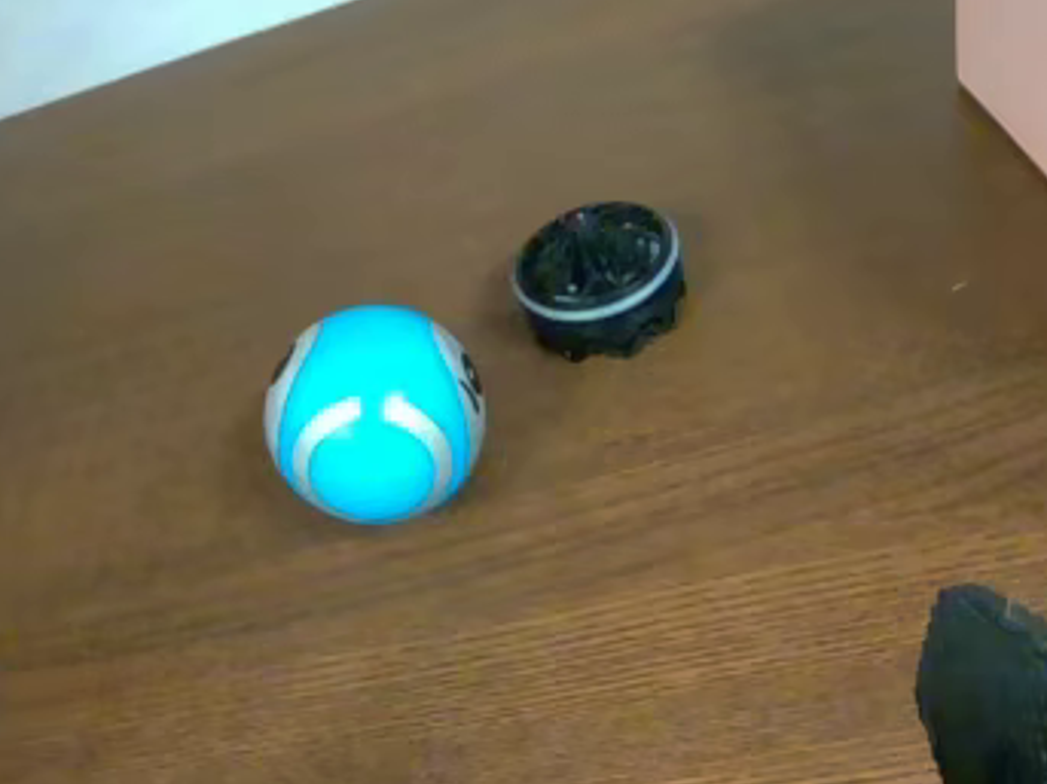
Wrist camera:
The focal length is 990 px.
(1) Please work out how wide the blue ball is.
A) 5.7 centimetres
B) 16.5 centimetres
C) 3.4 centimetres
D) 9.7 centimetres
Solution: A
